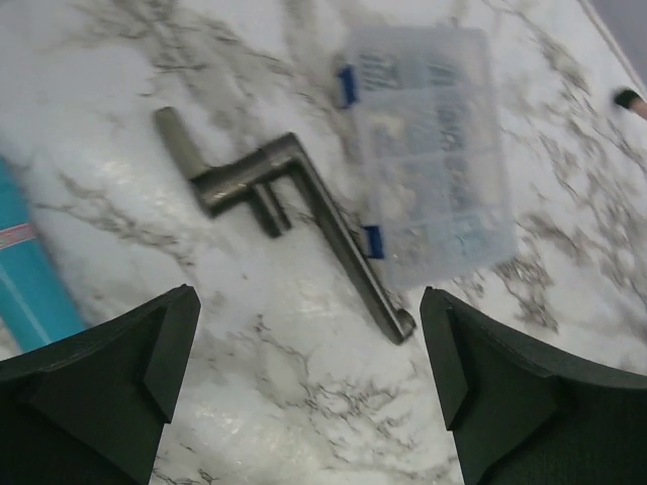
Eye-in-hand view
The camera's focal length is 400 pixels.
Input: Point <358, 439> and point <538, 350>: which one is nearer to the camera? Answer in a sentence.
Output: Of point <358, 439> and point <538, 350>, the camera is closer to point <538, 350>.
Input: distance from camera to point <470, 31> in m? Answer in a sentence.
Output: The distance between the camera and point <470, 31> comes out to 0.332 m.
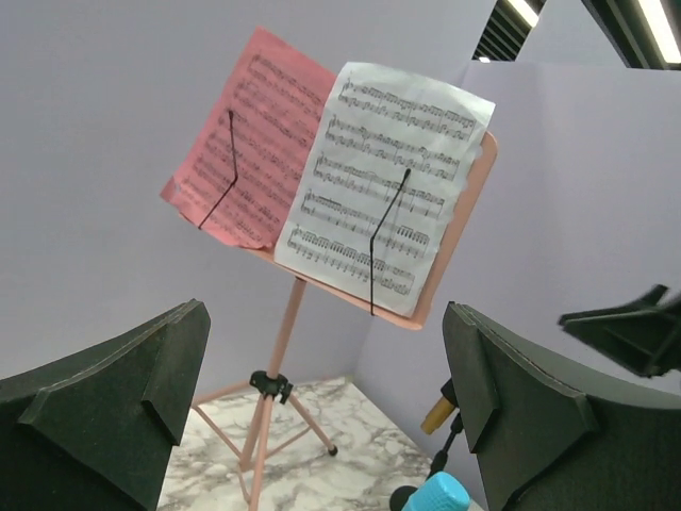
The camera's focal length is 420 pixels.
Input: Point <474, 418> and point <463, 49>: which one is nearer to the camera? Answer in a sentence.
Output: Of point <474, 418> and point <463, 49>, the camera is closer to point <474, 418>.
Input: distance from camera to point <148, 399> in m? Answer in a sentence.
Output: The distance between the camera and point <148, 399> comes out to 0.105 m.
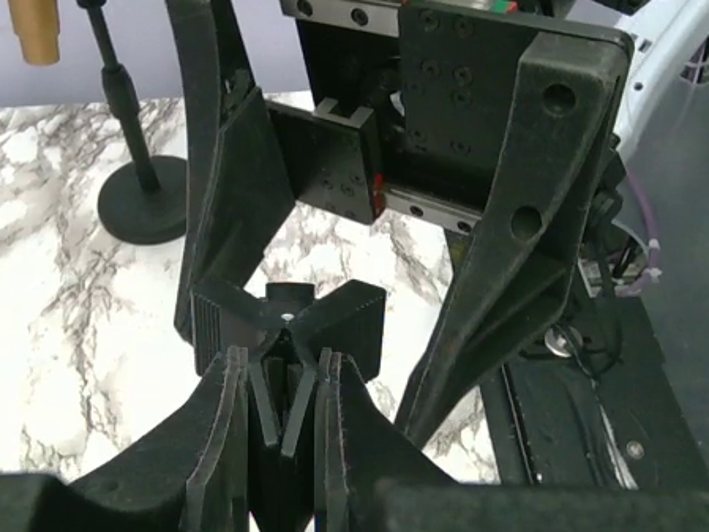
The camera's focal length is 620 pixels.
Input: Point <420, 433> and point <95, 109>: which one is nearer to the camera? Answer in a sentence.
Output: Of point <420, 433> and point <95, 109>, the camera is closer to point <420, 433>.
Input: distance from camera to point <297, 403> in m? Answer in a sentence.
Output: The distance between the camera and point <297, 403> comes out to 0.126 m.
